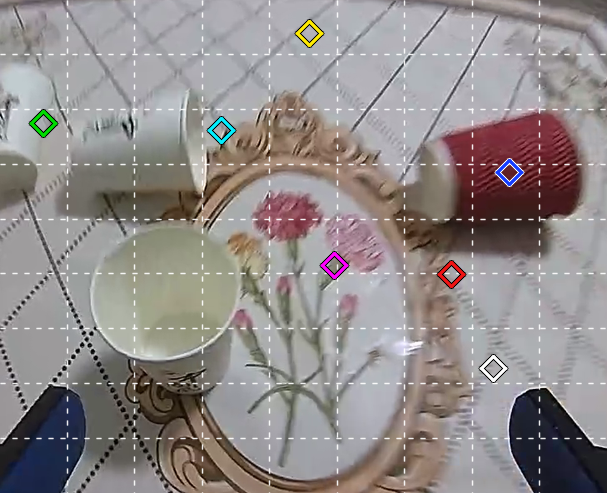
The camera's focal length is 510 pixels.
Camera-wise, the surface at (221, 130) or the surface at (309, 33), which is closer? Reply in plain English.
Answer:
Looking at the surface at (221, 130) and the surface at (309, 33), what sits nearer the lens is the surface at (221, 130).
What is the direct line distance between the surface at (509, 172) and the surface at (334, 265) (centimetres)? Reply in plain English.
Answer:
The distance separating the surface at (509, 172) and the surface at (334, 265) is roughly 13.9 cm.
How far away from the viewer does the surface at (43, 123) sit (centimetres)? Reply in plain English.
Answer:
The camera is separated from the surface at (43, 123) by 36.7 cm.
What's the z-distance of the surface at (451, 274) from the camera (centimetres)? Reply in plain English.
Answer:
From where the picture was taken, the surface at (451, 274) is about 35.8 cm away.
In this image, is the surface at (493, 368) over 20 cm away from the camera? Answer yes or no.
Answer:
yes
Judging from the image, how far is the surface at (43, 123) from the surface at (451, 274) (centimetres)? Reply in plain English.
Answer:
A straight line from the surface at (43, 123) to the surface at (451, 274) would be 33.7 cm long.
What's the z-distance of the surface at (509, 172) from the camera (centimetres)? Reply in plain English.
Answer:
Relative to the camera, the surface at (509, 172) sits at a depth of 33.5 cm.
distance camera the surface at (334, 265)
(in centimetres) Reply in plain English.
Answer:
The camera depth at the surface at (334, 265) is 35.5 cm.
